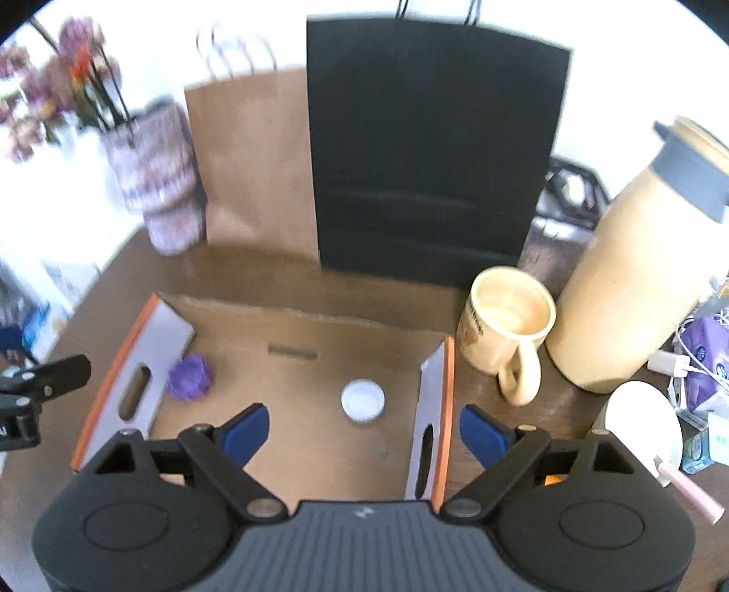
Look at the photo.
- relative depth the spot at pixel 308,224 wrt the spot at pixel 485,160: 6 inches
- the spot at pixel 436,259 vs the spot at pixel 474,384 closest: the spot at pixel 474,384
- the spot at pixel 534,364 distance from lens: 12 inches
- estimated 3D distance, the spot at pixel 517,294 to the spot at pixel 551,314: 2 inches
